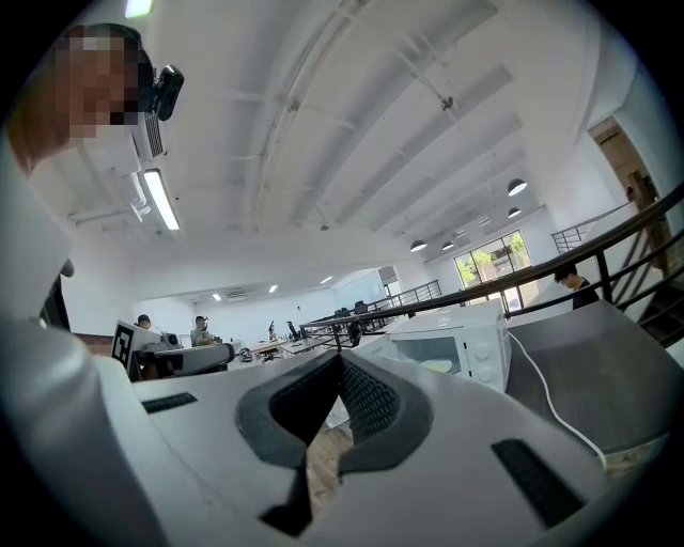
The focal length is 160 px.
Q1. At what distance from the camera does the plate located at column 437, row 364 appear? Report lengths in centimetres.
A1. about 57.6 centimetres

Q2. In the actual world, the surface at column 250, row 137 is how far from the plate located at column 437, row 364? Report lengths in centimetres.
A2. about 304.2 centimetres

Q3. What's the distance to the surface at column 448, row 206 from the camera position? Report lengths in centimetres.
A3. about 493.2 centimetres

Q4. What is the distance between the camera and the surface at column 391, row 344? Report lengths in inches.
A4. about 26.2 inches

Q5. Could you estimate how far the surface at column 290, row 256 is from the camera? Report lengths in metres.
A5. about 4.177 metres

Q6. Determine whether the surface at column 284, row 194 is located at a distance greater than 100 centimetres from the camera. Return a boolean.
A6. true

